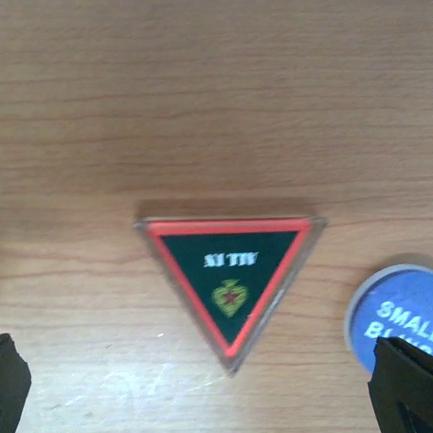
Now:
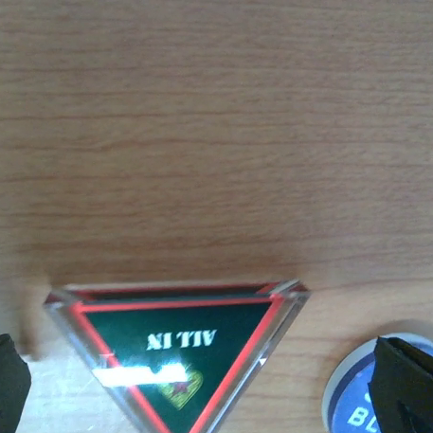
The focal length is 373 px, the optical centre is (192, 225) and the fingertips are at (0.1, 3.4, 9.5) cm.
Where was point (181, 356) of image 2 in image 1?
[230, 273]
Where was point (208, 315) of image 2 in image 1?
[251, 239]
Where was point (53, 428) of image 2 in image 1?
[133, 334]
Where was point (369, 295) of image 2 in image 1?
[378, 230]
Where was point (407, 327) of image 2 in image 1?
[412, 259]
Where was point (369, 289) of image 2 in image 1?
[378, 226]
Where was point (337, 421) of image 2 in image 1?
[356, 333]
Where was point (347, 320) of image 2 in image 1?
[361, 252]
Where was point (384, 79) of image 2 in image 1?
[378, 60]
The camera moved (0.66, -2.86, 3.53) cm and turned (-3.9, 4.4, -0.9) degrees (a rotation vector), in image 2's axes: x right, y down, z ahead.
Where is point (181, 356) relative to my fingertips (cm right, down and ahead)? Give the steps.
Match in image 1: (230, 273)
Lens distortion: small
With the camera's turn undone = (230, 273) rotated by (3.9, -4.4, 0.9) degrees = (201, 248)
Shift in y = 248 - 356 = -108 px
Pixels from centre = 248 - 225 = 23 px
Depth = (focal length × move down - pixels from centre × move ahead) / shift = (373 × (-2.86) - 23 × 3.53) / (-108) = (-1066.78 - 81.19) / (-108) = -1147.97 / (-108) = 10.6 cm
Right of the camera = (x - centre x) × depth / focal length = (181 - 192) × 10.6 / 373 = -0.3 cm
Down from the camera = (y - centre y) × depth / focal length = (356 - 225) × 10.6 / 373 = 3.7 cm
From the fingertips = (right, down, depth) - fingertips = (-0.3, 3.7, 10.6) - (0.1, 3.4, 9.5) = (-0.4, 0.3, 1.1) cm
Between the fingers? maybe
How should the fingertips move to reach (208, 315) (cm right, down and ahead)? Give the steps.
Match in image 1: (251, 239)
Lens distortion: small
With the camera's turn undone = (251, 239) rotated by (3.9, -4.4, 0.9) degrees = (222, 214)
Shift in y = 214 - 315 = -101 px
Pixels from centre = 214 - 225 = -11 px
Depth = (focal length × move down - pixels from centre × move ahead) / shift = (373 × (-2.86) - (-11) × 3.53) / (-101) = (-1066.78 - (-38.83)) / (-101) = -1027.95 / (-101) = 10.2 cm
Right of the camera = (x - centre x) × depth / focal length = (208 - 192) × 10.2 / 373 = 0.4 cm
Down from the camera = (y - centre y) × depth / focal length = (315 - 225) × 10.2 / 373 = 2.5 cm
From the fingertips = (right, down, depth) - fingertips = (0.4, 2.5, 10.2) - (0.1, 3.4, 9.5) = (0.3, -0.9, 0.7) cm
Between the fingers? maybe
